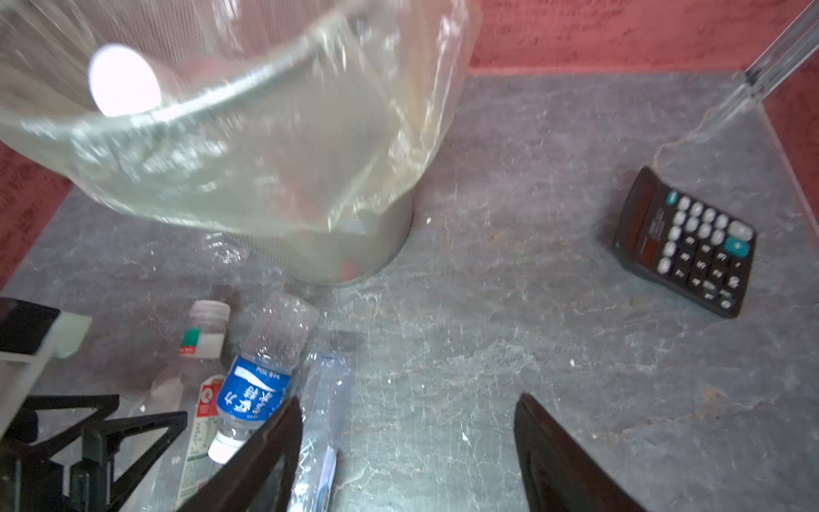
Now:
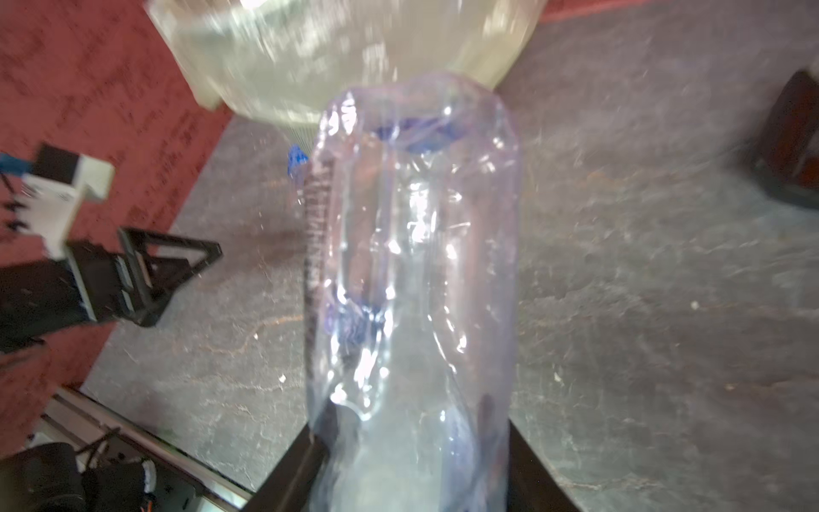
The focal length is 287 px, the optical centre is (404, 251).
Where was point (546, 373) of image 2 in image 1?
[455, 433]
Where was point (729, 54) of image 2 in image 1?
[601, 137]
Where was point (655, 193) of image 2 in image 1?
[546, 257]
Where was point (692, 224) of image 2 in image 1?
[572, 288]
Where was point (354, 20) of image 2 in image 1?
[240, 152]
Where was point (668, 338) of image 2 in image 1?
[552, 393]
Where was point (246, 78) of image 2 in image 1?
[102, 187]
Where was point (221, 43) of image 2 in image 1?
[60, 151]
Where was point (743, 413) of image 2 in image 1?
[602, 458]
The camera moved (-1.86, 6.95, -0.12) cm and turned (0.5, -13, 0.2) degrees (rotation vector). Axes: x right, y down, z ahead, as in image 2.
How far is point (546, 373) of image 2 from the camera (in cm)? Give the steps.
Match in image 1: (455, 433)
Lens distortion: small, but non-square pixels can throw off triangulation
Depth by eye ≈ 28.3 cm
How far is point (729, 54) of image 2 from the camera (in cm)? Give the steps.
Match in image 1: (601, 137)
Lens distortion: small, but non-square pixels can throw off triangulation
Depth by eye ≈ 35.1 cm
